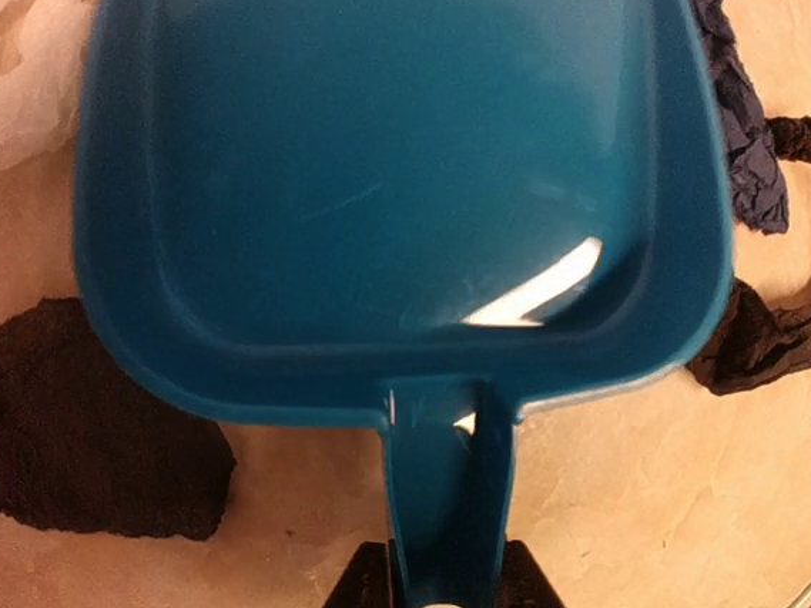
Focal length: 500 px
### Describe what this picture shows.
A glossy blue scoop-shaped item with a handle is seen over a tan surface, with crumpled dark and white pieces of material lying around it.

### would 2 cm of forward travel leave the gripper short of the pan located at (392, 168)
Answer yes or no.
Yes.

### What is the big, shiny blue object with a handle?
It looks like a plastic dustpan.

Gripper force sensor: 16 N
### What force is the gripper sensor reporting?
The gripper force sensor reads 16 N.

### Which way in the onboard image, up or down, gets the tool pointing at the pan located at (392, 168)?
Up.

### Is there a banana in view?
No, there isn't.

